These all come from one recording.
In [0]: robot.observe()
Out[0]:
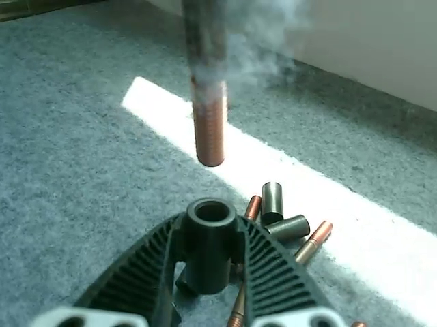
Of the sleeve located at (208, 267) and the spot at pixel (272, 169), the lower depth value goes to the sleeve located at (208, 267).
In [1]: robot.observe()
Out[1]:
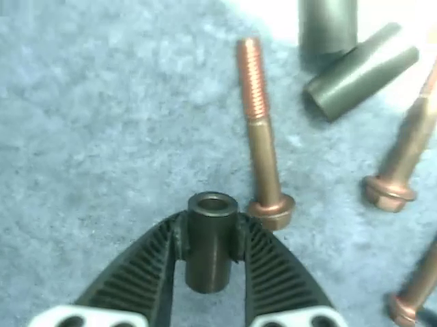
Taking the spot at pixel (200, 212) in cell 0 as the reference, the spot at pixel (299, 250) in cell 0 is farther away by 107 mm.
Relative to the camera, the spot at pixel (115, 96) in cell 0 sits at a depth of 372 mm.
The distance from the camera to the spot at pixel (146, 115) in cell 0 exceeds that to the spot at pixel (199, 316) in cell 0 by 152 mm.
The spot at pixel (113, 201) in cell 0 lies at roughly 258 mm from the camera.
